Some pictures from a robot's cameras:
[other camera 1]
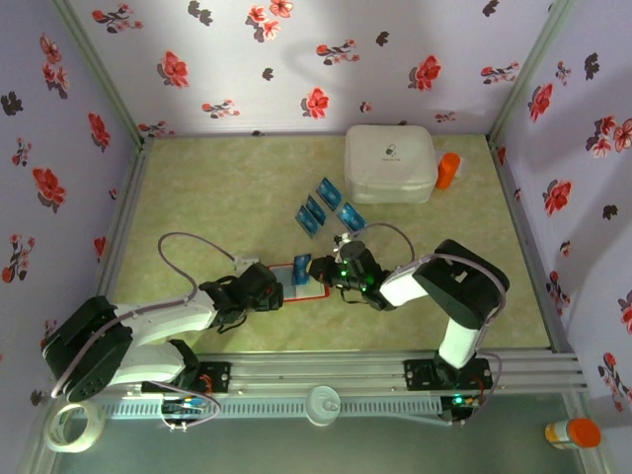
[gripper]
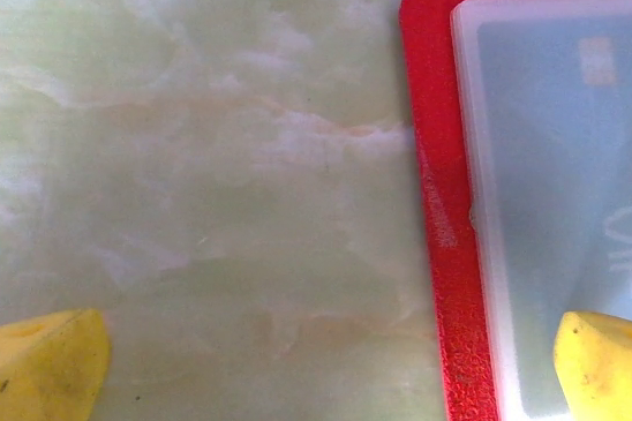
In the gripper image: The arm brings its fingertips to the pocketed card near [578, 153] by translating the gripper 0.054 m right, 0.027 m up and 0.019 m forward.
